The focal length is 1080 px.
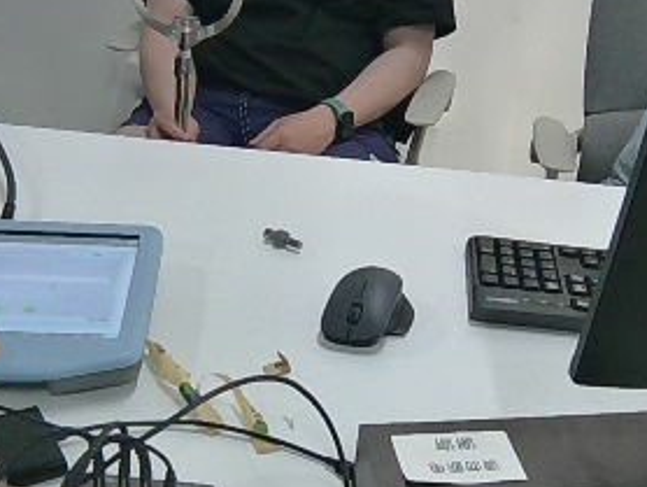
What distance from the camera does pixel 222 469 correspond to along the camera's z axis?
2.489ft

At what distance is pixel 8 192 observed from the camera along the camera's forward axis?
41.64 inches

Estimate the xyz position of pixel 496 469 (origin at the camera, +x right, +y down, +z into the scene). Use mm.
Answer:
(111, 144, 677)

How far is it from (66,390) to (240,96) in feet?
3.354

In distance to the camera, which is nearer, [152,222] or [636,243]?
[636,243]

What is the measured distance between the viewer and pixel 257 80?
176.5 centimetres

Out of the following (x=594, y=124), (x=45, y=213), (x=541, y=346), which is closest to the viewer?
(x=541, y=346)

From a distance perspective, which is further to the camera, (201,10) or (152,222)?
(201,10)

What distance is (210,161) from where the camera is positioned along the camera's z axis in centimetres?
118.7

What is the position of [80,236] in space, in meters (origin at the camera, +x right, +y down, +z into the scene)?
(-0.216, -0.006, 0.968)

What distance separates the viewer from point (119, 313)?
0.870 metres

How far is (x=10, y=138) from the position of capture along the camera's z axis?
47.18 inches

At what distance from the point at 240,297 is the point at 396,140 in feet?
3.033

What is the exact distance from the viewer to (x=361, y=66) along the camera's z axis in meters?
1.799

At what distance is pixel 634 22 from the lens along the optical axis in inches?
66.74

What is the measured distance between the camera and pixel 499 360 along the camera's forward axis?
90.2 cm

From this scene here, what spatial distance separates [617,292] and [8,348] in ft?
1.500

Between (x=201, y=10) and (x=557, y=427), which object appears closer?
(x=557, y=427)

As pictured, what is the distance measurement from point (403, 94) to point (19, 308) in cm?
101.5

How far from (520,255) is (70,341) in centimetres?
43.6

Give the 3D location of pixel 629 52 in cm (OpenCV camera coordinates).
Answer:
(48.5, -30.2, 171.2)

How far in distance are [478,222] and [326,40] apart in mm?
734

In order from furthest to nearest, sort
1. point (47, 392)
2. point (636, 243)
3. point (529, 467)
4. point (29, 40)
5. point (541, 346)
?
point (29, 40) > point (541, 346) > point (47, 392) > point (529, 467) > point (636, 243)
